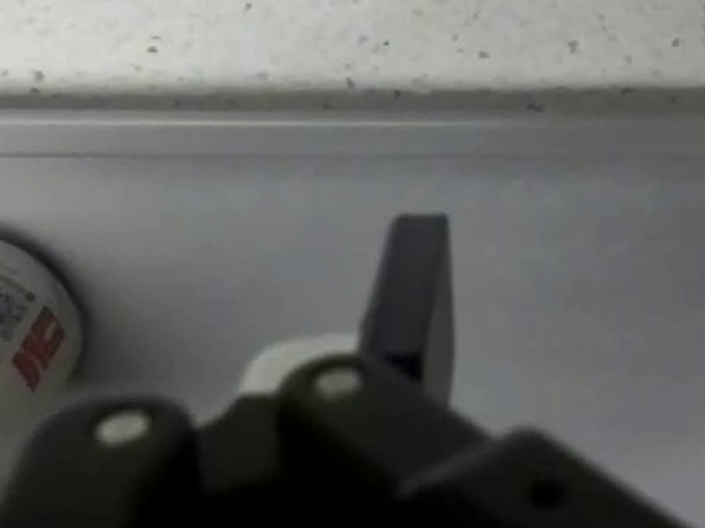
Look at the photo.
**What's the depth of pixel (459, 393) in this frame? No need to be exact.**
~36 centimetres

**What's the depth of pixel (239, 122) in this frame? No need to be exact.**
~29 centimetres

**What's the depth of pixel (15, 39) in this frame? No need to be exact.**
~31 centimetres

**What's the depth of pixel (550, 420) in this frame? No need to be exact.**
~36 centimetres

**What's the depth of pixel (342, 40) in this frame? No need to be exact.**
~30 centimetres

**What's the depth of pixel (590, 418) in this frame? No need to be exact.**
~36 centimetres

